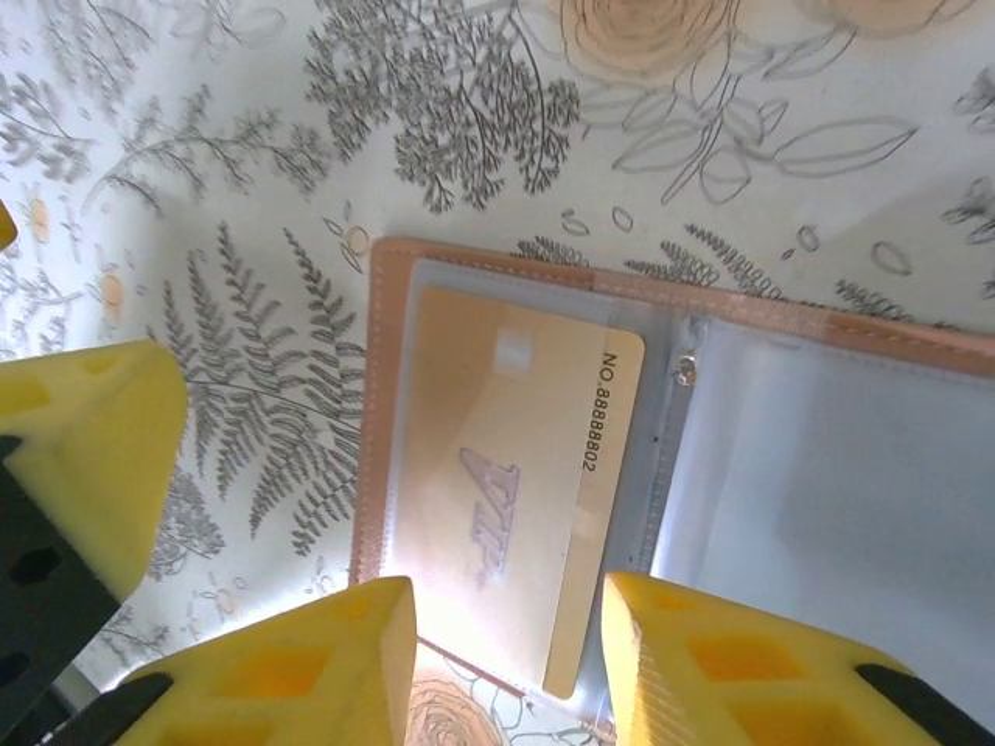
how far from the card holder at pixel (840, 468) are the gripper tips right now
a. 4.3 inches b. 7.5 inches c. 13.0 inches d. 2.5 inches
Answer: d
